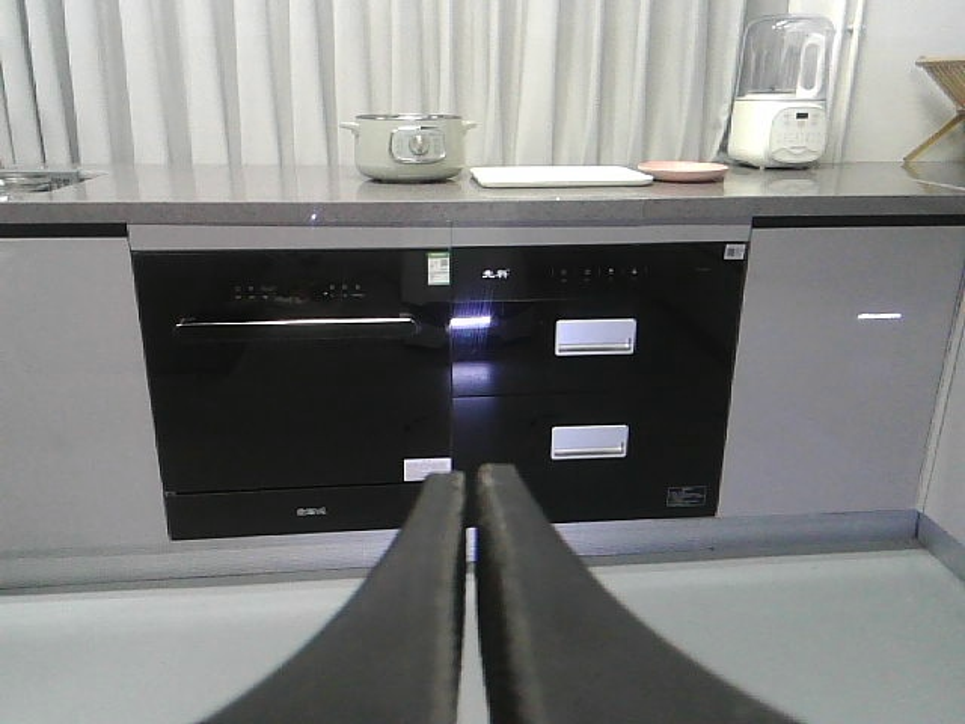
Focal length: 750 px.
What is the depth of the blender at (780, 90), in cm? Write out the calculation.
Actual span ~ 21.6 cm
Edges: (736, 88), (825, 94)
Apparent span = sqrt((825 - 736)**2 + (94 - 88)**2) = 89 px
Distance from the camera = focal length * actual span / apparent span = 750 * 21.6 / 89 = 182.0 cm
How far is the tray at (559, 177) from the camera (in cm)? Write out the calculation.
Actual span ~ 39.1 cm
Edges: (472, 177), (652, 177)
Apparent span = 652 - 472 = 180 px
Distance from the camera = focal length * actual span / apparent span = 750 * 39.1 / 180 = 162.9 cm
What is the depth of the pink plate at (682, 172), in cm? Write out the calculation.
Actual span ~ 17.7 cm
Edges: (642, 171), (725, 174)
Apparent span = sqrt((725 - 642)**2 + (174 - 171)**2) = 83 px
Distance from the camera = focal length * actual span / apparent span = 750 * 17.7 / 83 = 159.9 cm
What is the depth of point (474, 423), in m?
1.566
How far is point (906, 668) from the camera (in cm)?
139.4
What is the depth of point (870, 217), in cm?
148.9
